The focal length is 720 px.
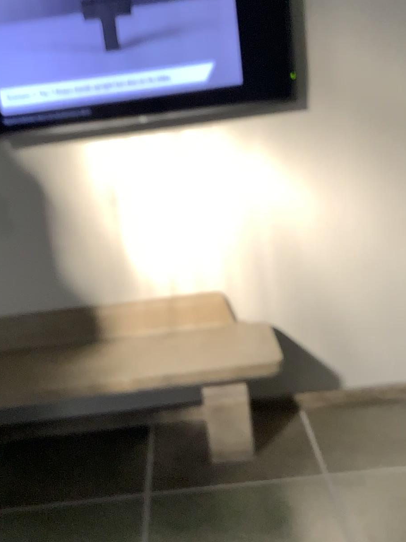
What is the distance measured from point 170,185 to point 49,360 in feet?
3.03

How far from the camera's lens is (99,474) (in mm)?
2988

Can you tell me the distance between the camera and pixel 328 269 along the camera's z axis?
129 inches

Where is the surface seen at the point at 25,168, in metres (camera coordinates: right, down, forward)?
(-0.77, -0.45, 3.12)

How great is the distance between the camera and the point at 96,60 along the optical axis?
9.63 ft

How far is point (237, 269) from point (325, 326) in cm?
49

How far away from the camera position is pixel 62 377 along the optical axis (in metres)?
2.88

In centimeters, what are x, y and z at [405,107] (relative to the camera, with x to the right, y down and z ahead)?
(85, -69, 311)

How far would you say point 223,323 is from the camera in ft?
10.7

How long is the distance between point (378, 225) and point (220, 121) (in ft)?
2.74

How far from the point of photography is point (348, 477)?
9.09 feet

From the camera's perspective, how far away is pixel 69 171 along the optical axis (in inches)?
123

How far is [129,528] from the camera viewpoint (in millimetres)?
2595

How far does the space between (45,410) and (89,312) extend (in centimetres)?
59

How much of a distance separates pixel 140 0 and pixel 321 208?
1.16m

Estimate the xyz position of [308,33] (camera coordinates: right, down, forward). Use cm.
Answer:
(43, -98, 302)

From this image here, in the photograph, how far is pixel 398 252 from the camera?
3273mm

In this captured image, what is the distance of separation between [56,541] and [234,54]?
6.55 feet
